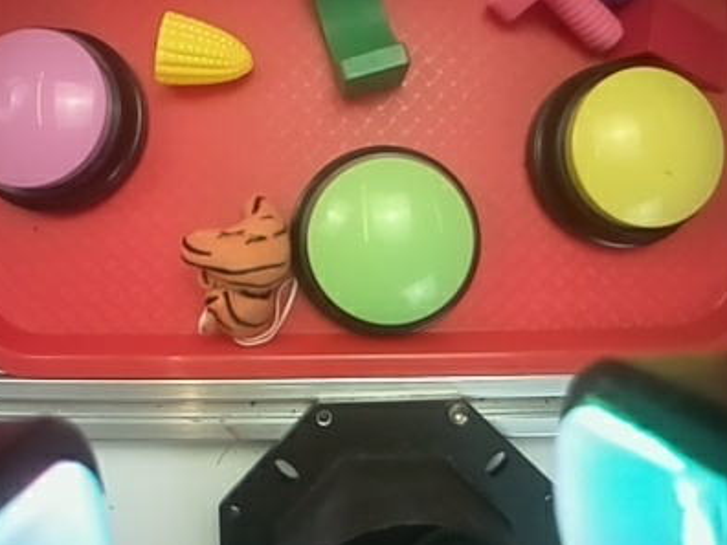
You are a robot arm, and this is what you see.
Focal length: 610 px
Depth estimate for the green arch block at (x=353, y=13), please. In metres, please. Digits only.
0.273
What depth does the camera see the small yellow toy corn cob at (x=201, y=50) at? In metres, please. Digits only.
0.258
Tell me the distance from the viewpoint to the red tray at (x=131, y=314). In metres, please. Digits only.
0.283
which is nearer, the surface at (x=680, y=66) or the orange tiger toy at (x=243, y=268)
orange tiger toy at (x=243, y=268)
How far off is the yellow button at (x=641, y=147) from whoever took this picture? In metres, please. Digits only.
0.264
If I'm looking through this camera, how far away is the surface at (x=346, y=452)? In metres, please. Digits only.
0.274
